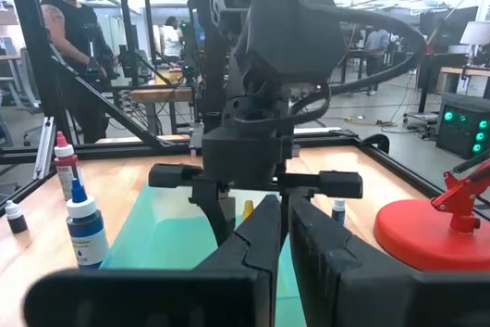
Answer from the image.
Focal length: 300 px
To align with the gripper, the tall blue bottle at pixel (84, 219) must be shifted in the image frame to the right.
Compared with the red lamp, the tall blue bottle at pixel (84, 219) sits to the left in the photo.
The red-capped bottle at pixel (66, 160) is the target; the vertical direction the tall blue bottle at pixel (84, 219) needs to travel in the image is up.
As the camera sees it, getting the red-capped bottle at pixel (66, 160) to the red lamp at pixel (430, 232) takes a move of 46 centimetres to the right, 9 centimetres down and 1 centimetre forward.
